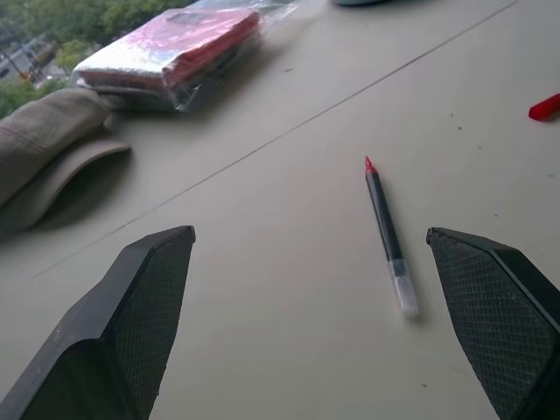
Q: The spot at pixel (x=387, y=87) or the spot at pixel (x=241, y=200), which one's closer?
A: the spot at pixel (x=241, y=200)
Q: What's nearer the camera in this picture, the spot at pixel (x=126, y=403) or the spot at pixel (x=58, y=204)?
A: the spot at pixel (x=126, y=403)
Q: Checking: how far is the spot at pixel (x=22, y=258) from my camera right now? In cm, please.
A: 28.5 cm
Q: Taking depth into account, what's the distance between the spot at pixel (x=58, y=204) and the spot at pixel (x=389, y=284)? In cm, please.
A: 30.8 cm
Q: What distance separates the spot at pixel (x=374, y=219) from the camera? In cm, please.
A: 22.7 cm
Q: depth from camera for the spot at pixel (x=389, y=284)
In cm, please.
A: 19.3 cm
